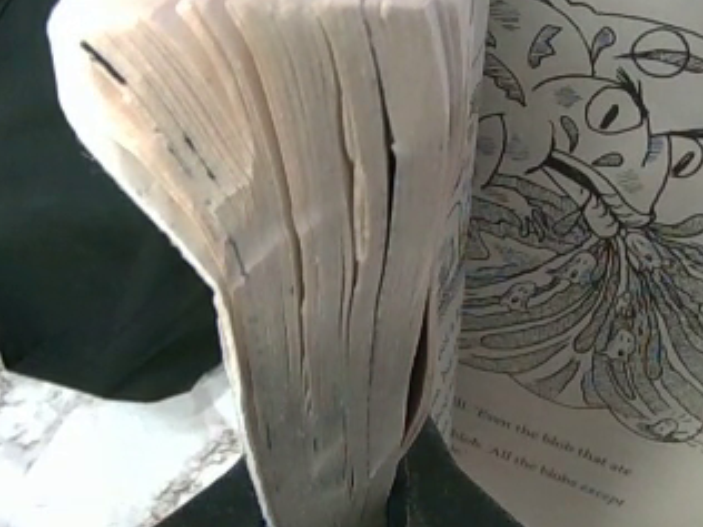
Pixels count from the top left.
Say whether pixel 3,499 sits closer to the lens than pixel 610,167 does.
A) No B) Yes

A

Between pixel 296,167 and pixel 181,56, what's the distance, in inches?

0.5 in

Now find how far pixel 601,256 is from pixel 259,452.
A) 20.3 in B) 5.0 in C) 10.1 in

B

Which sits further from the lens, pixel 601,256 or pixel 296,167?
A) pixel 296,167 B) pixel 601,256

B

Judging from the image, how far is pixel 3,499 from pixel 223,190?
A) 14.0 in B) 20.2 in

B

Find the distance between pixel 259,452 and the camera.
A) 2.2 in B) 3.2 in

B

